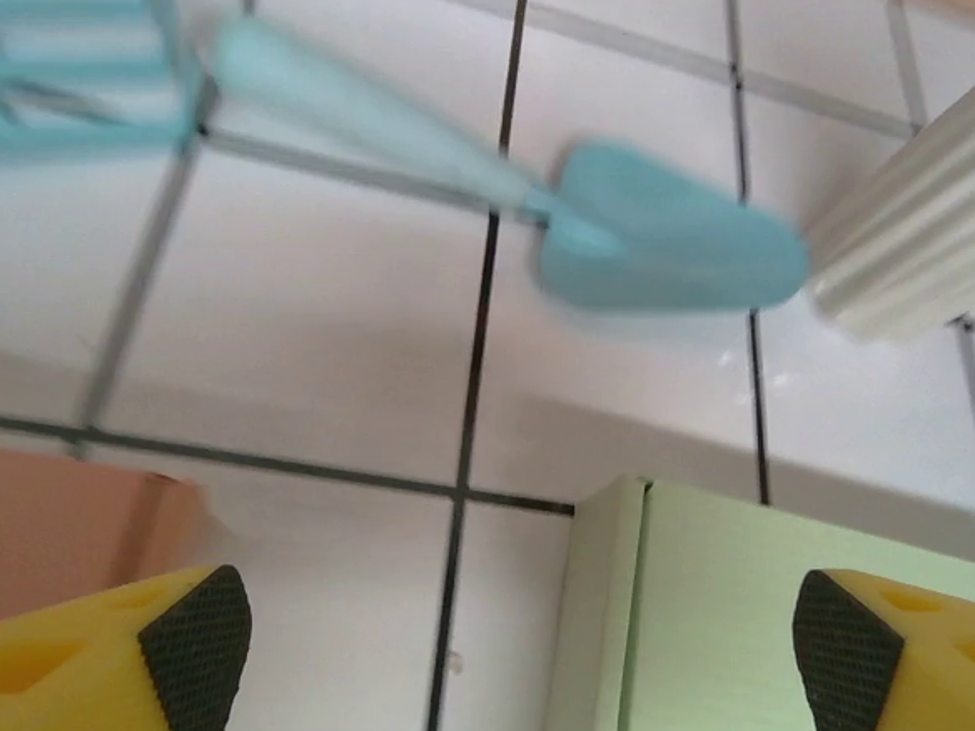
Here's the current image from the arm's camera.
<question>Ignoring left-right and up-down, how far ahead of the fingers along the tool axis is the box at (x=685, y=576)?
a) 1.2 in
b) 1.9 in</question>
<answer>b)</answer>
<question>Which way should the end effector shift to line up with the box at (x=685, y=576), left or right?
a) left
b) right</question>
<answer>b)</answer>
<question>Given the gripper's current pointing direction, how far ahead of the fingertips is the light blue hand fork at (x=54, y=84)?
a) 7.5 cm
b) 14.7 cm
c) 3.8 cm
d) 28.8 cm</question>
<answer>b)</answer>
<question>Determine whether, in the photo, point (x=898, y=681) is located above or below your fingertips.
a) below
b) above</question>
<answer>a)</answer>
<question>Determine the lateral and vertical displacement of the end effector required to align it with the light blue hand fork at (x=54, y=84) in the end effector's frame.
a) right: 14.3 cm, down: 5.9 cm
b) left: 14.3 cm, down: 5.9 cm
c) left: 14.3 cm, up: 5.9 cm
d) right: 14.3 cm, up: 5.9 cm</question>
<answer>c)</answer>
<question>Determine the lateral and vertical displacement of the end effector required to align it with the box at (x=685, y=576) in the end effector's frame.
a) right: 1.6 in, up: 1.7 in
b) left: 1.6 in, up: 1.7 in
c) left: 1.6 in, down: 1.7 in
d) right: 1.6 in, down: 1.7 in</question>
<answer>d)</answer>
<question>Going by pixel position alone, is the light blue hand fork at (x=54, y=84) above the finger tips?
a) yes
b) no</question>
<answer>a)</answer>
